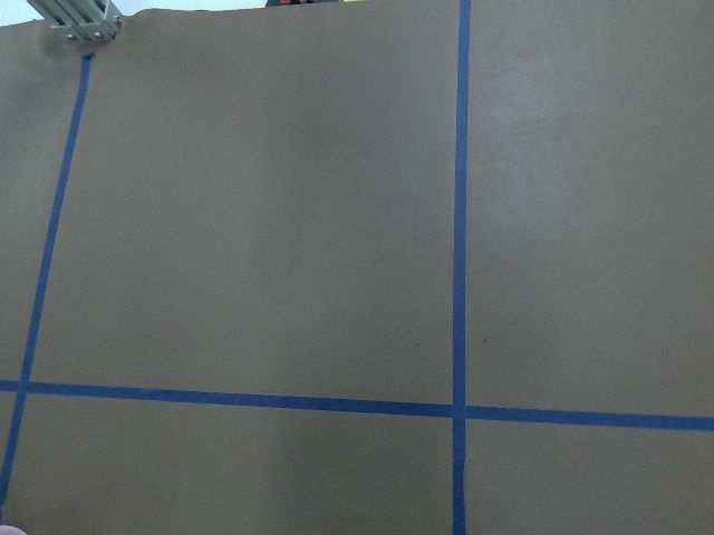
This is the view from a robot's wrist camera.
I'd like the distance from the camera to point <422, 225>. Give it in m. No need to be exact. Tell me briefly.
Point <422, 225> sits 0.45 meters from the camera.
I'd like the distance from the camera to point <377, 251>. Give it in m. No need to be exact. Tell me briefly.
The depth of point <377, 251> is 0.45 meters.
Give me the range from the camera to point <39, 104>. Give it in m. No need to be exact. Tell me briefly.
From the lens, point <39, 104> is about 0.55 meters away.
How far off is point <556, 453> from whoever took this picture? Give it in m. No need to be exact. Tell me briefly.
Point <556, 453> lies at roughly 0.39 meters from the camera.
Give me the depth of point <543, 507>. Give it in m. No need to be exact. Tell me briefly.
The depth of point <543, 507> is 0.38 meters.
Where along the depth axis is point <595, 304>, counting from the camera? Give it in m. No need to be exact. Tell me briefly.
The camera is separated from point <595, 304> by 0.41 meters.
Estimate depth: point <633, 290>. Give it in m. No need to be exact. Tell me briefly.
Point <633, 290> has a depth from the camera of 0.41 meters.
